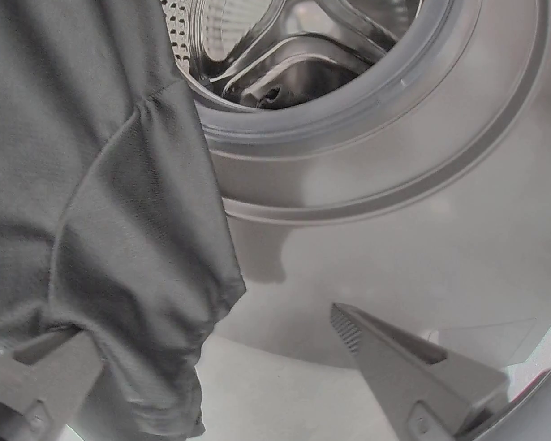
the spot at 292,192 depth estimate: 20.3 cm.
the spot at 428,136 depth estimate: 14.8 cm.
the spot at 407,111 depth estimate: 14.3 cm.
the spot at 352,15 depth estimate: 30.1 cm.
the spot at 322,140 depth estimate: 16.9 cm.
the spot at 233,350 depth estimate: 34.6 cm.
